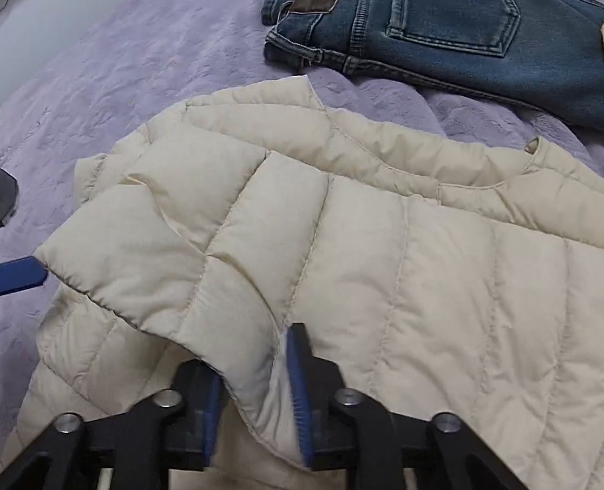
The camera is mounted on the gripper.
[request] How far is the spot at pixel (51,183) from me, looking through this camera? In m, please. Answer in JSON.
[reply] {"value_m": 0.278}
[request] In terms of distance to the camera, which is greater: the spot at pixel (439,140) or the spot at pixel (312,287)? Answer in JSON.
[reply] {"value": "spot at pixel (439,140)"}
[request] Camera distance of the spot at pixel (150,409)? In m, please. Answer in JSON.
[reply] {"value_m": 0.066}
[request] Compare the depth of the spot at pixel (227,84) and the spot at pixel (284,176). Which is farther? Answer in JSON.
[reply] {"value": "spot at pixel (227,84)"}
